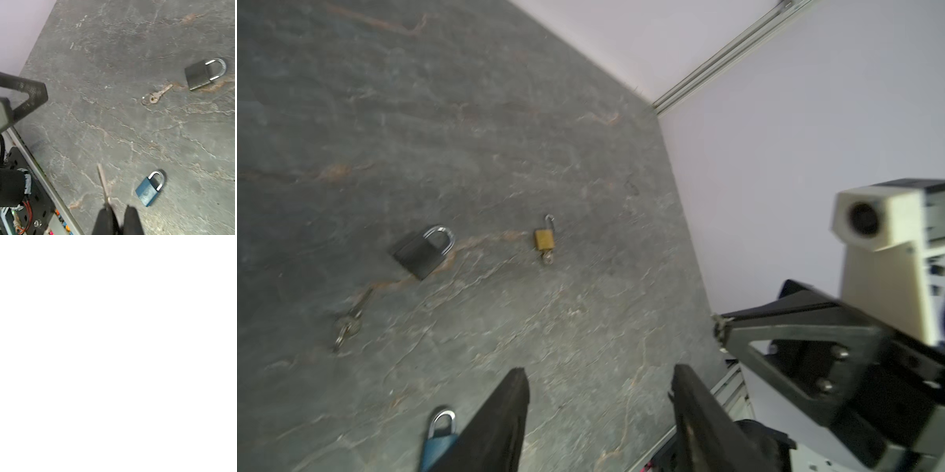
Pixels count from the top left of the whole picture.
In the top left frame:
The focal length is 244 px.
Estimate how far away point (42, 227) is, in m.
0.41
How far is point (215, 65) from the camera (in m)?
0.32
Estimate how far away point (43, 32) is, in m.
0.65
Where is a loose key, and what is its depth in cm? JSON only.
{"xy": [155, 97], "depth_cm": 36.2}
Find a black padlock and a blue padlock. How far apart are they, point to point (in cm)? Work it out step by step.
Black padlock: pixel (200, 75), depth ~ 31.5 cm
Blue padlock: pixel (148, 192), depth ~ 31.3 cm
Gap in the image plane ~ 15.6 cm
Depth gap = 31.5 - 31.3 = 0.2 cm
Distance = sqrt(gap in the image plane**2 + depth gap**2) = sqrt(15.6**2 + 0.2**2) = 15.6 cm
